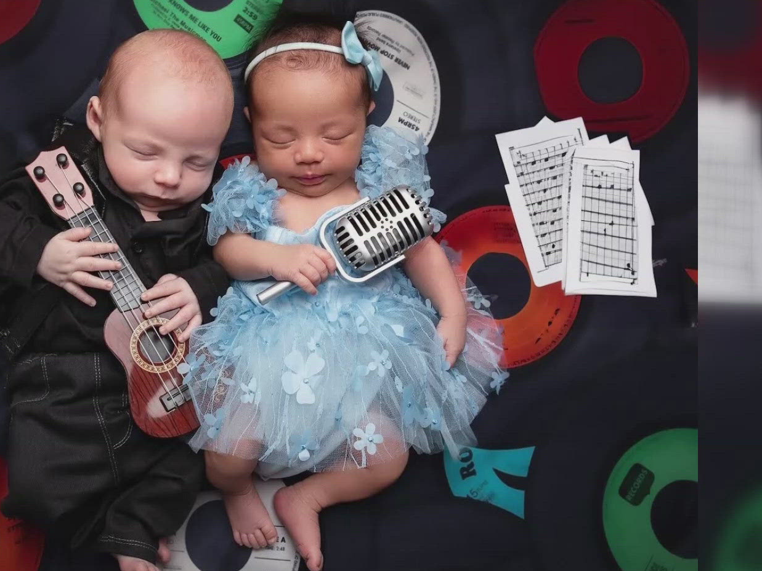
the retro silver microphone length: 13.6 centimetres
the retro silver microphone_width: 5.1 centimetres
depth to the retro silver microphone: 73.7 centimetres
